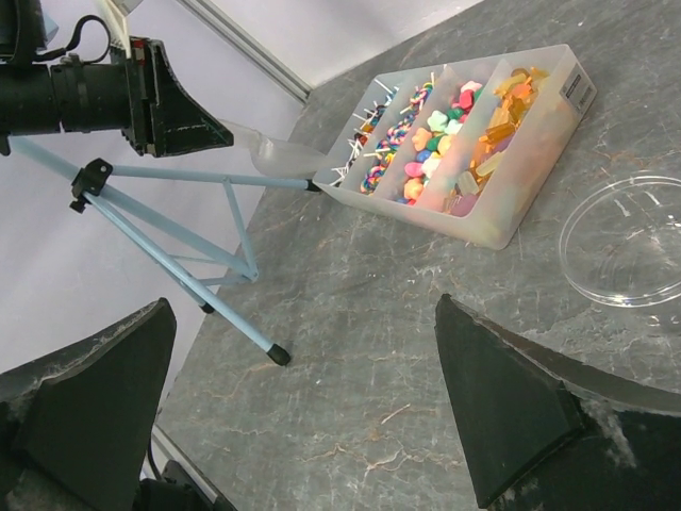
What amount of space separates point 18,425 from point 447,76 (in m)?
0.516

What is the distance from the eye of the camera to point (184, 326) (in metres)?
0.838

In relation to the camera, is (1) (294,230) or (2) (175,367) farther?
(2) (175,367)

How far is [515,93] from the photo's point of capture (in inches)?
16.96

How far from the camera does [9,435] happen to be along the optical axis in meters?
0.064

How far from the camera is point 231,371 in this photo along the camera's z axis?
648 millimetres

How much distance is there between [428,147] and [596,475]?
0.451 meters

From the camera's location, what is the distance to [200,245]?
2.026 feet

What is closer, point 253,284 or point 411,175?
point 411,175

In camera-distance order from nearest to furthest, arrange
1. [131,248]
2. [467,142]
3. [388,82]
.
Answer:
1. [467,142]
2. [388,82]
3. [131,248]

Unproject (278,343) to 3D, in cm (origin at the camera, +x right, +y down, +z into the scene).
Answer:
(-8.2, 11.4, 59.3)

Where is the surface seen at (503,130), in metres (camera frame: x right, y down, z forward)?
(0.147, -0.113, 0.428)

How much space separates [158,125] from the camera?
400 mm

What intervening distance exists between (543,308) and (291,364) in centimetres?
30.2

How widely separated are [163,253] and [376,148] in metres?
0.288

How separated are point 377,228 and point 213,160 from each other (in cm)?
47.4

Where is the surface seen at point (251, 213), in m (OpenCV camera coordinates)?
(-0.175, -0.082, 0.894)

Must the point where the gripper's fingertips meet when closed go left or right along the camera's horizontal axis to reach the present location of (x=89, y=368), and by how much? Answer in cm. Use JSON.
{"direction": "left", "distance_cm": 3.8}

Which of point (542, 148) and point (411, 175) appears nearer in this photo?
point (542, 148)

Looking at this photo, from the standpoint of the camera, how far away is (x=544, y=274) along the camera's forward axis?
369 millimetres

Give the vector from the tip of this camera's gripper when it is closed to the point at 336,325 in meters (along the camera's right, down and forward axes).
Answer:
(0.007, 0.062, 0.375)

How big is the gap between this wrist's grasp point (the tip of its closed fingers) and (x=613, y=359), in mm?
248

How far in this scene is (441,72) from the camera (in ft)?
1.704

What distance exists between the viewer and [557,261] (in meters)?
0.367

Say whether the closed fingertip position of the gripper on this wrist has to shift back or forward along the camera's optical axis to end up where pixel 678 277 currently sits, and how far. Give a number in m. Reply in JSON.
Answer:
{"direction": "forward", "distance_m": 0.152}

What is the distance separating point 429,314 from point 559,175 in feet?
0.537

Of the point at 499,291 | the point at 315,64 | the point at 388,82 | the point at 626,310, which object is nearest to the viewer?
the point at 626,310
